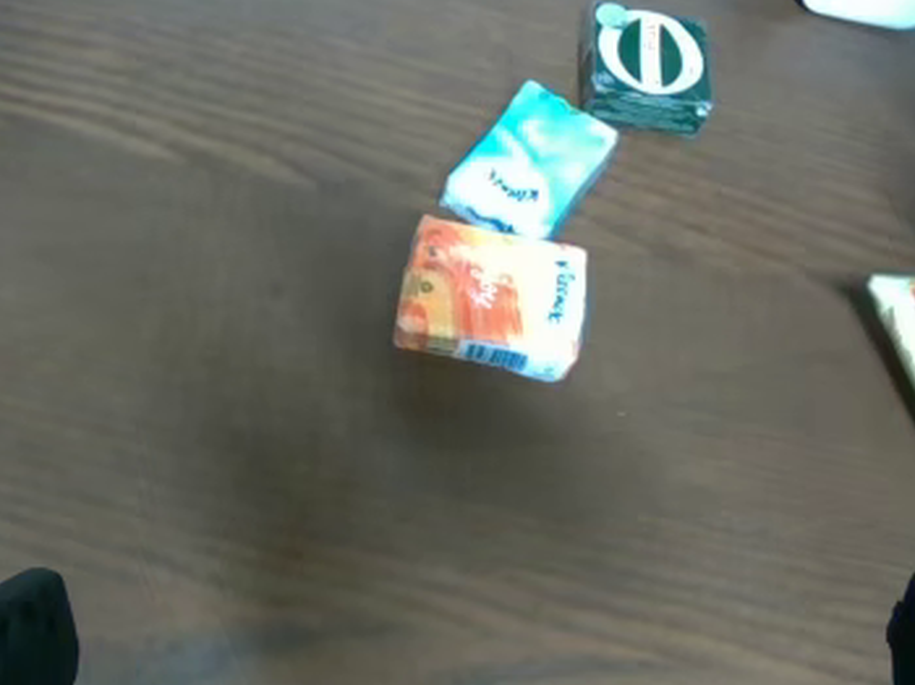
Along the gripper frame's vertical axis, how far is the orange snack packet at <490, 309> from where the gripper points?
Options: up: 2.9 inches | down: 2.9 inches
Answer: down: 2.9 inches
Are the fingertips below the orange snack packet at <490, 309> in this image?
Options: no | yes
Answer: yes
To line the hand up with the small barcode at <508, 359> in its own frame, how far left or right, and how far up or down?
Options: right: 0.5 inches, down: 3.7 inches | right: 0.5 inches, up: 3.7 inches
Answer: right: 0.5 inches, down: 3.7 inches
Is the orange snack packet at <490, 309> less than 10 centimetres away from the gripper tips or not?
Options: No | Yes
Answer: No
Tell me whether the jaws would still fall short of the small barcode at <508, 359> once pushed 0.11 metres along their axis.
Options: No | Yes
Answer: Yes
